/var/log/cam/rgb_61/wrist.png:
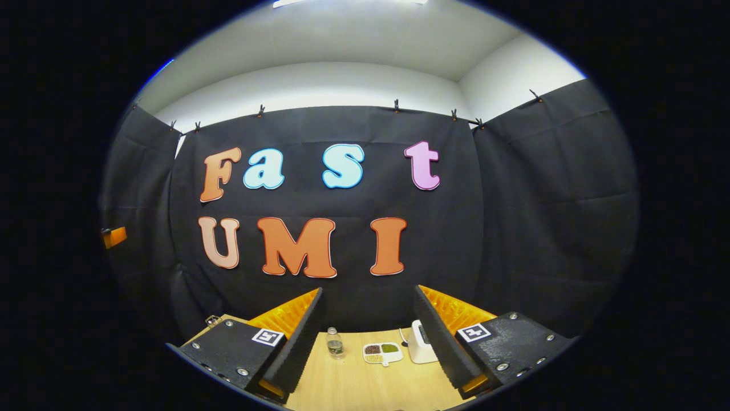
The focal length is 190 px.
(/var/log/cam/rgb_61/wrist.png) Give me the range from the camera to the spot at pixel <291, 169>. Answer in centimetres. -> 68.1 cm
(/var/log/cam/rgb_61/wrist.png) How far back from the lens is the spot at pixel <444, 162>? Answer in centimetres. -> 74.7 cm
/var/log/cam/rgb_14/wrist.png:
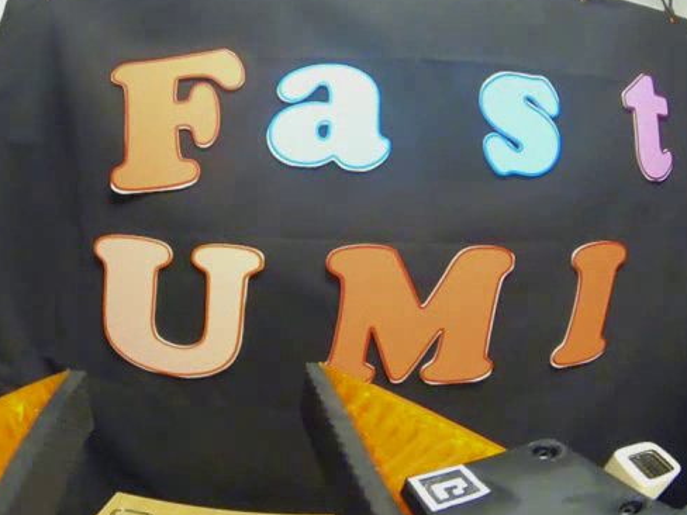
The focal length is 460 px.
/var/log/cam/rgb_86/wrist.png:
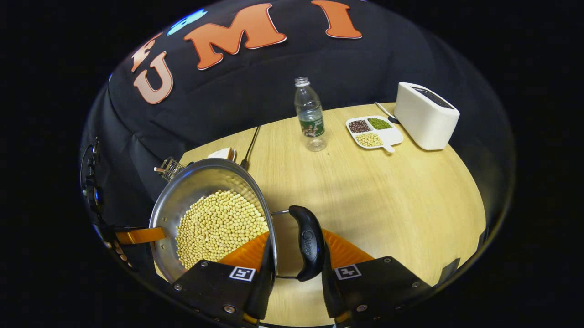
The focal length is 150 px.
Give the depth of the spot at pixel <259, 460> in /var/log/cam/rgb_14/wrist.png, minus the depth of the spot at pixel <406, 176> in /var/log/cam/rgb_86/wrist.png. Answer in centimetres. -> 56.5 cm
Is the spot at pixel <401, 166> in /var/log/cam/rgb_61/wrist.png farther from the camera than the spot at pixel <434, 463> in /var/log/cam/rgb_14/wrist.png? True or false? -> true
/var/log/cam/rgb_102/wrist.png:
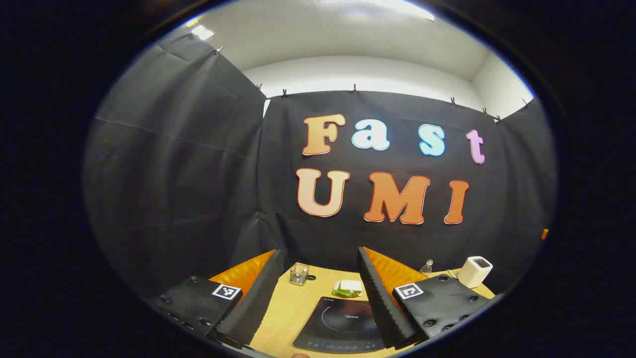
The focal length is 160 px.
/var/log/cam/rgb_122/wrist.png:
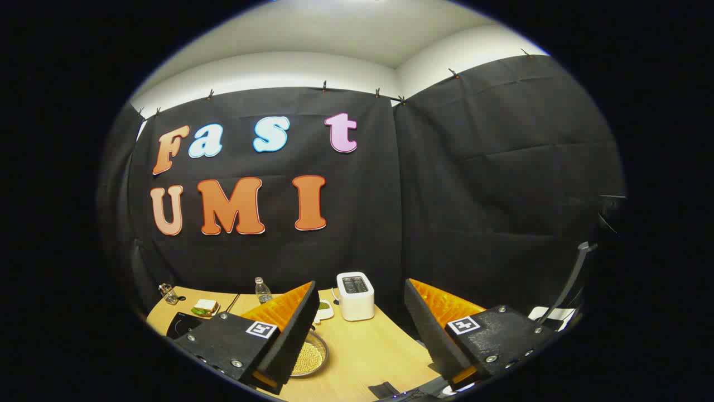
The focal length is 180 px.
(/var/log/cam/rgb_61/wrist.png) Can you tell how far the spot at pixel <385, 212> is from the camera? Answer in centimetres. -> 72.0 cm
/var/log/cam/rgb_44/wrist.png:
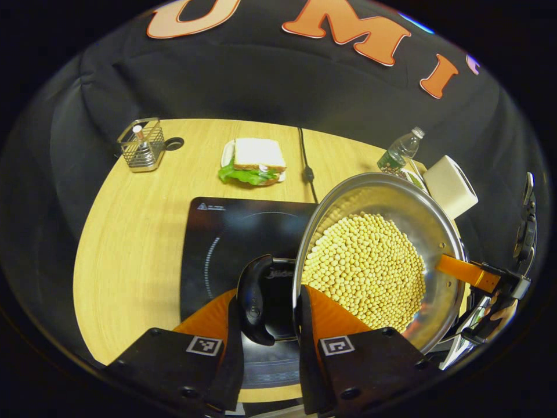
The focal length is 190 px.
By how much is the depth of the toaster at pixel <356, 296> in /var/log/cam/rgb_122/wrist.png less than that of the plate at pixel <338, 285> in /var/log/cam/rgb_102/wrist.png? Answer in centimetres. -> 10.3 cm
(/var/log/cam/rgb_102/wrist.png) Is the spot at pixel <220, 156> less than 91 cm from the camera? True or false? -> true
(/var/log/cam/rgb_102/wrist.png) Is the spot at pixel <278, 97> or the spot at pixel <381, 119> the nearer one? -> the spot at pixel <381, 119>
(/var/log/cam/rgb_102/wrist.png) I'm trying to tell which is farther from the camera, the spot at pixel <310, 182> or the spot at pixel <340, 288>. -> the spot at pixel <310, 182>
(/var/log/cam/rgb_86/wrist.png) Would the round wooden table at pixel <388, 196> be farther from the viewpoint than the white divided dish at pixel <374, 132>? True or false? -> false
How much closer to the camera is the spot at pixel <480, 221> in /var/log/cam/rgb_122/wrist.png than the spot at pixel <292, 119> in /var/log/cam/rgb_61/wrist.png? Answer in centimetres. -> 10.6 cm
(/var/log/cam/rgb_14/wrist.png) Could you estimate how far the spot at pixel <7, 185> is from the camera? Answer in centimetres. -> 72.1 cm
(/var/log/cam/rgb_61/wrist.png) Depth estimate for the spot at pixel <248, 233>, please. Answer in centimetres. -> 65.2 cm
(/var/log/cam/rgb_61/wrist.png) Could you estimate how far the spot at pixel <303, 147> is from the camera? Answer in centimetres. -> 68.8 cm
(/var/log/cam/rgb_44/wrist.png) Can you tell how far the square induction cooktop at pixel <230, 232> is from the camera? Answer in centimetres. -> 25.8 cm
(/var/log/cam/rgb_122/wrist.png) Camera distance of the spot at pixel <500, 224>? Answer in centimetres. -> 48.9 cm
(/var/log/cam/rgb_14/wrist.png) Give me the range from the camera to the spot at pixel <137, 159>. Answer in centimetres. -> 77.2 cm
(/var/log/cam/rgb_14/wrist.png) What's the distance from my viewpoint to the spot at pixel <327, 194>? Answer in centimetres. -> 80.1 cm
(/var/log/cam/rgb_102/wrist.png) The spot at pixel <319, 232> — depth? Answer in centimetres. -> 89.3 cm
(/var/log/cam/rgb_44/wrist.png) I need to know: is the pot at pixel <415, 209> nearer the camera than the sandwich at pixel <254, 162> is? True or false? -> true
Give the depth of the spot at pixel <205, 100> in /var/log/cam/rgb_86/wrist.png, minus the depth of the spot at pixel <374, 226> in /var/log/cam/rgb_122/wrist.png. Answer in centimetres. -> -53.1 cm
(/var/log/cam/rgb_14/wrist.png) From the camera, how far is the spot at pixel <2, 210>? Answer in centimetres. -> 71.7 cm
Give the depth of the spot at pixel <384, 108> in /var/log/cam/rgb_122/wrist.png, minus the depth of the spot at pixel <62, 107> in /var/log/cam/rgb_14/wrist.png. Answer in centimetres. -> 27.3 cm
